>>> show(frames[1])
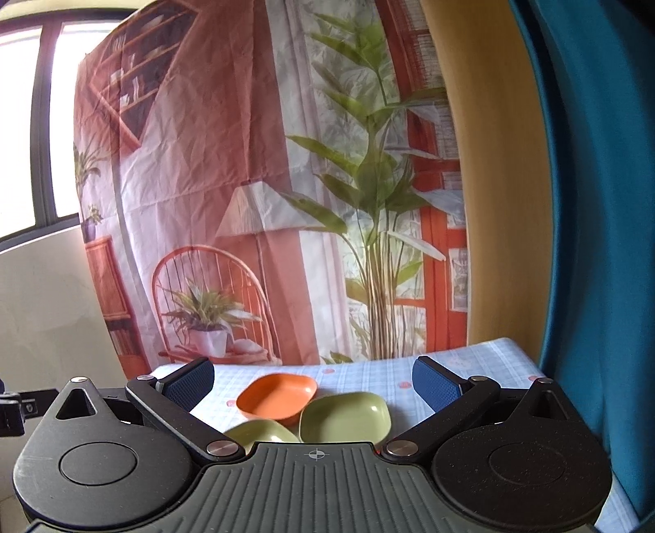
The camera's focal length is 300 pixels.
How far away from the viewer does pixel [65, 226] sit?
38.5 inches

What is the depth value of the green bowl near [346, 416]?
20.0 inches

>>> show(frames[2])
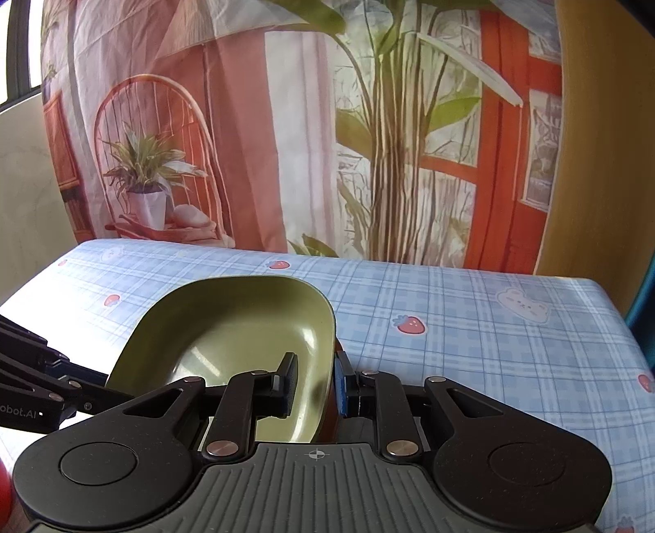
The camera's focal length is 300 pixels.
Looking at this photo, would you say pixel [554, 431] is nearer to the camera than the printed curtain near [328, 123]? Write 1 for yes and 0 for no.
1

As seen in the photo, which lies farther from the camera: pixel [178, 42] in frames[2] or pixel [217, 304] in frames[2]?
pixel [178, 42] in frames[2]

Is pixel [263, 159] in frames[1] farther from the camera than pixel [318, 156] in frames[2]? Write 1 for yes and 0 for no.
1

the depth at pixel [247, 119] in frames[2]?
16.0 inches

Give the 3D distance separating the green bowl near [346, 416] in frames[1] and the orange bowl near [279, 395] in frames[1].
6.4 inches

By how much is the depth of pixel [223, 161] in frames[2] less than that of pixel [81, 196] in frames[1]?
15.9 inches

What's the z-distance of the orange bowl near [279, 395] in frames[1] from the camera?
23.8 inches

